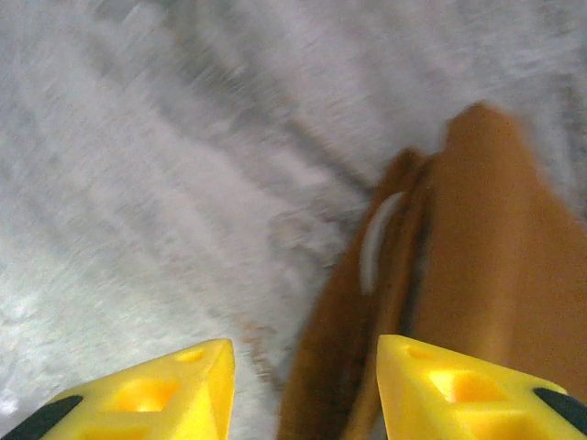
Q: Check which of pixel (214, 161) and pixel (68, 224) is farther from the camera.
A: Ranking pixel (214, 161) and pixel (68, 224) by depth, the farther comes out as pixel (214, 161).
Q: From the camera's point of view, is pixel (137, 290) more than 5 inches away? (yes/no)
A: yes
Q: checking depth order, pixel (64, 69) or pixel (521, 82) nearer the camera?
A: Out of pixel (64, 69) and pixel (521, 82), closest to the camera is pixel (64, 69).
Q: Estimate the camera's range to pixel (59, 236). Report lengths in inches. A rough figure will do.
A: From the look of it, pixel (59, 236) is 6 inches from the camera.
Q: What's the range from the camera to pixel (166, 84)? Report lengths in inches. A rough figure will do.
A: From the look of it, pixel (166, 84) is 7 inches from the camera.
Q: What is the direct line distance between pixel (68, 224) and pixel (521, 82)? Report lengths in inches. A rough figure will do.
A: Pixel (521, 82) lies at a distance from pixel (68, 224) of about 13 inches.
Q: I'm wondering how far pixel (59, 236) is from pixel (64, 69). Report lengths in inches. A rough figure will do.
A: The vector from pixel (64, 69) to pixel (59, 236) has a length of 3 inches.
